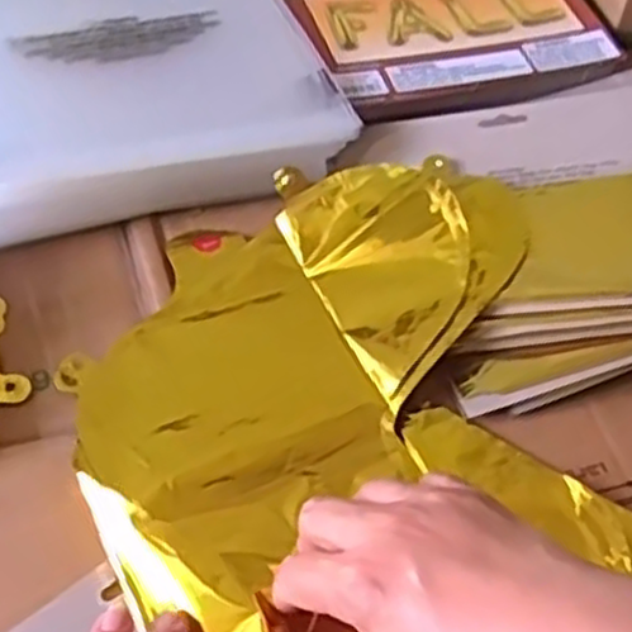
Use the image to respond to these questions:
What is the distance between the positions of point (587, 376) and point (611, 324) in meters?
0.028

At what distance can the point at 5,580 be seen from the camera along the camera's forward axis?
0.399 meters

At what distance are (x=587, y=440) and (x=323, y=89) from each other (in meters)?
0.262

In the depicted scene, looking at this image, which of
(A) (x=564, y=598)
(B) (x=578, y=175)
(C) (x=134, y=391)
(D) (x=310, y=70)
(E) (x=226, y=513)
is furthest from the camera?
(D) (x=310, y=70)

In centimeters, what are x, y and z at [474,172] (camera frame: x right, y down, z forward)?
(8.9, -7.9, 55.3)

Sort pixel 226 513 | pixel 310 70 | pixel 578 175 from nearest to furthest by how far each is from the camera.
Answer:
pixel 226 513, pixel 578 175, pixel 310 70

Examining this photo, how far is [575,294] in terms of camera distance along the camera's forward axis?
1.562ft

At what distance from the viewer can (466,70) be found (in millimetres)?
627

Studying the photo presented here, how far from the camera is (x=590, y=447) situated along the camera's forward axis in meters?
0.461

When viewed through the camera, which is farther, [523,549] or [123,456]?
[123,456]

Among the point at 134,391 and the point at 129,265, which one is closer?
the point at 134,391

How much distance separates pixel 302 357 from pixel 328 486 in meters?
0.074

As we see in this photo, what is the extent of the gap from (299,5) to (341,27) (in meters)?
0.035

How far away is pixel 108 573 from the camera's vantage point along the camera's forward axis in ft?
1.313

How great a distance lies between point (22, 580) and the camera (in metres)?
0.399

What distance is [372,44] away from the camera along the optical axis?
0.638 metres

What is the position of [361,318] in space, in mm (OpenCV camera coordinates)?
(23, 2, 488)

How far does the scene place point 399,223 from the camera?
1.648 ft

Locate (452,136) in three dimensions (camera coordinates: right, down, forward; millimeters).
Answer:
(81, -104, 582)

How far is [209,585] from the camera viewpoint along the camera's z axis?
0.384 metres

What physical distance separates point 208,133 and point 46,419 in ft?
0.677

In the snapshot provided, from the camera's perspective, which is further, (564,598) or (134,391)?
(134,391)

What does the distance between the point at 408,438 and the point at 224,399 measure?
0.299 ft
